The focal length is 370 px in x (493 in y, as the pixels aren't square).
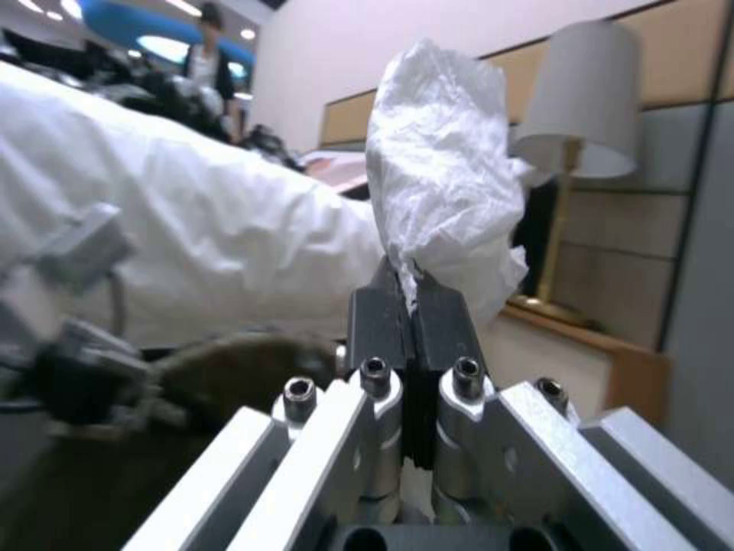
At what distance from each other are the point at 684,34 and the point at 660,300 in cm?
51.8

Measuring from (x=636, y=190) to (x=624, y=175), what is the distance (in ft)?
0.160

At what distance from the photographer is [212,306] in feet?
2.064

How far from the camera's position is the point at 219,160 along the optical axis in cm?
63.0

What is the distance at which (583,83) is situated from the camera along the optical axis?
90.3cm

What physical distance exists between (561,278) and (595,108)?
42.3 cm

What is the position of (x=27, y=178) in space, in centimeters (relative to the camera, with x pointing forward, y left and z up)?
(48.2, 44.1, 9.6)

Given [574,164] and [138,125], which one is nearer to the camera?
[138,125]

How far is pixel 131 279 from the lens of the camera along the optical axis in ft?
1.818

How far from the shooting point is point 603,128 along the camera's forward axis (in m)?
0.874

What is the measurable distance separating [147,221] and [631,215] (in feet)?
3.800

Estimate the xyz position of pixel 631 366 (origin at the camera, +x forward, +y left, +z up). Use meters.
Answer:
(0.779, -0.563, -0.142)

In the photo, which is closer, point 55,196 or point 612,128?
point 55,196

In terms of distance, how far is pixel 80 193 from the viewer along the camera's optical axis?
1.676 ft

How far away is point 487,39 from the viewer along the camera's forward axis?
157.0 centimetres

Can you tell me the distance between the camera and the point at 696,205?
0.896m

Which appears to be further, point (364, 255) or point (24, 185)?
point (364, 255)
